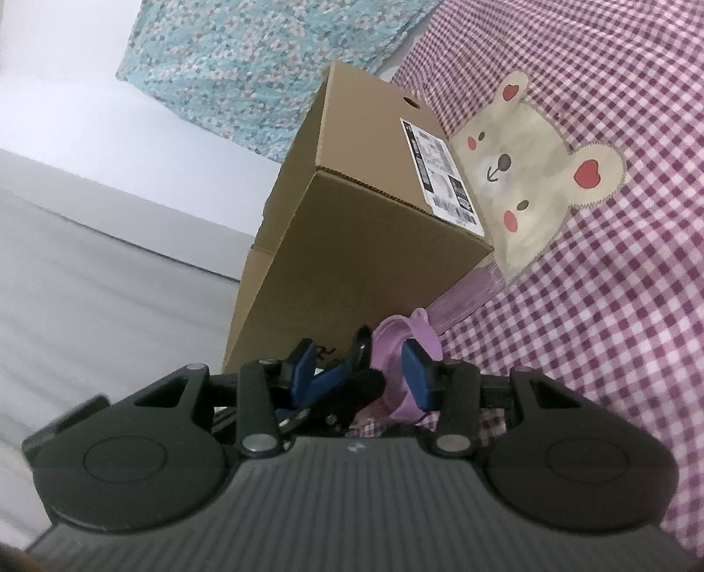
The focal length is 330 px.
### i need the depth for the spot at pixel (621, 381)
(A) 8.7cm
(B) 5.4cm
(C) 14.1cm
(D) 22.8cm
(A) 8.7cm

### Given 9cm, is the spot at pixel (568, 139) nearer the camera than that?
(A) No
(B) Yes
(A) No

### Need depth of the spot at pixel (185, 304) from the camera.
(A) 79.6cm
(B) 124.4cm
(B) 124.4cm

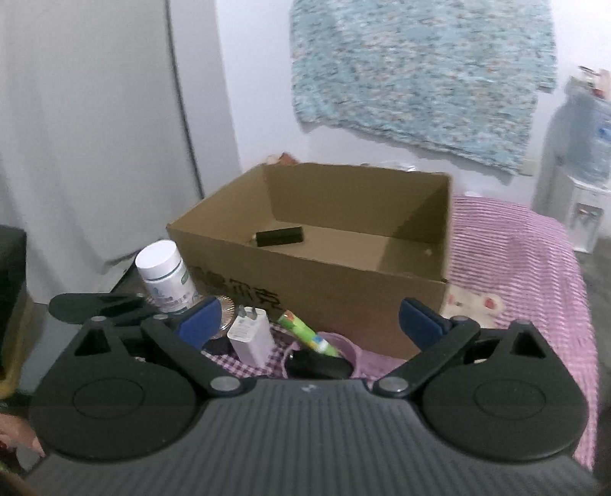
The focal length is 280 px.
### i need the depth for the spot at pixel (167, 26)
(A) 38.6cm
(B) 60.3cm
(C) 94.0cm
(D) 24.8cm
(C) 94.0cm

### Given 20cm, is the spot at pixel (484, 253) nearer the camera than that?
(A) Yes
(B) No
(B) No

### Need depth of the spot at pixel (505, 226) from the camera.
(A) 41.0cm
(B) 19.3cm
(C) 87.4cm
(A) 41.0cm

